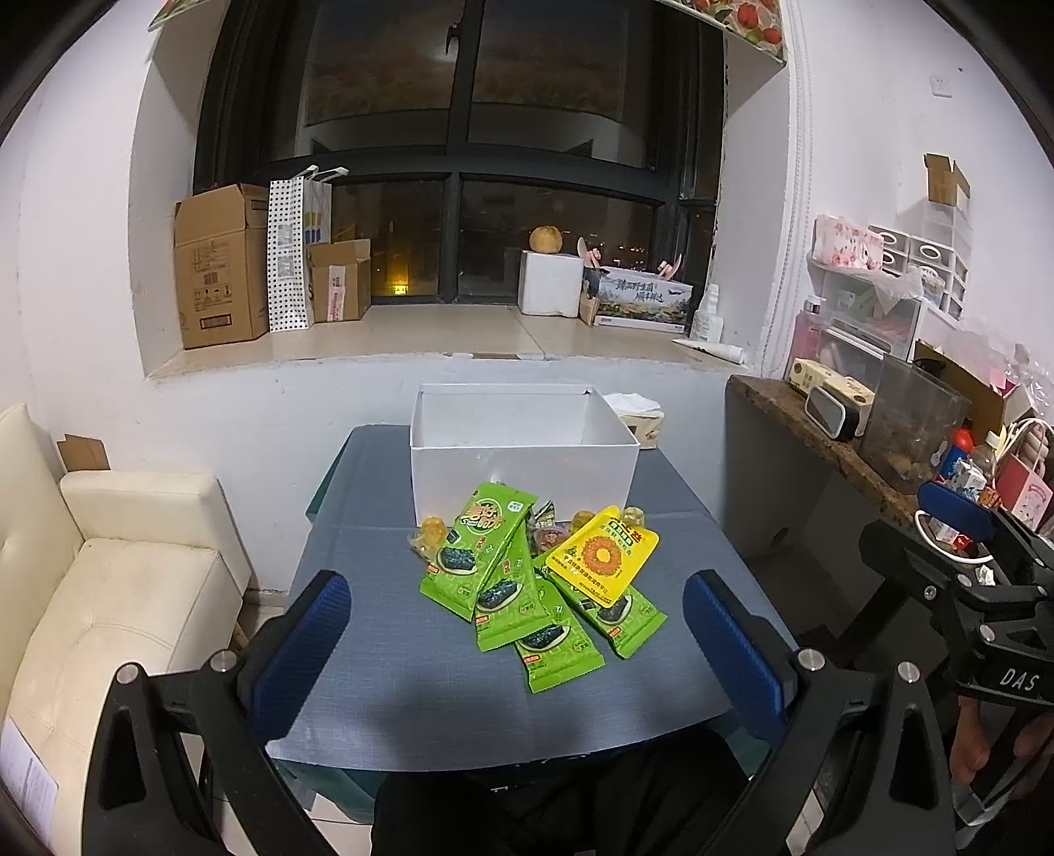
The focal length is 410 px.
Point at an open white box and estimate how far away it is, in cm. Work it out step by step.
Pixel: (524, 471)
Opposite edges: (410, 454), (637, 454)
Apparent size = 637 - 410 = 227 px
True size: about 28.0 cm
Distance = focal length * true size / apparent size = 410 * 28.0 / 227 = 50.6 cm
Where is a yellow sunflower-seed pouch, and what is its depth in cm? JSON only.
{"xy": [603, 557], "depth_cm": 43.1}
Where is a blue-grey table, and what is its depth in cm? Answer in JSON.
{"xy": [396, 698], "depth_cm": 30.5}
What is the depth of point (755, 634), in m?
0.07
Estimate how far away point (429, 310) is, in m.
1.08
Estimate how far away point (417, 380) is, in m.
0.75
